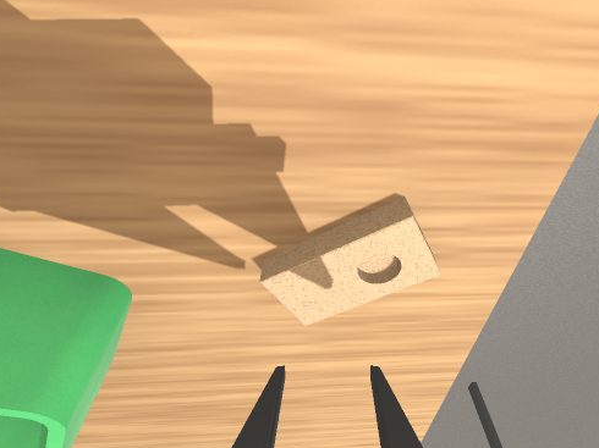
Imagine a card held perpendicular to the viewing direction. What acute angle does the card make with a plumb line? 51°
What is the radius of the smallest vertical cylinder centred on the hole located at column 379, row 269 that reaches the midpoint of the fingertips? 27 millimeters
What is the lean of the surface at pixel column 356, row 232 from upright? 1°
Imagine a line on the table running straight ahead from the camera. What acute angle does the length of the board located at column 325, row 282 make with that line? 58°
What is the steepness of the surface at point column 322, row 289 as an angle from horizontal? 0°
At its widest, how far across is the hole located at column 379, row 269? 19 millimeters
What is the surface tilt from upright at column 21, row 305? 0°
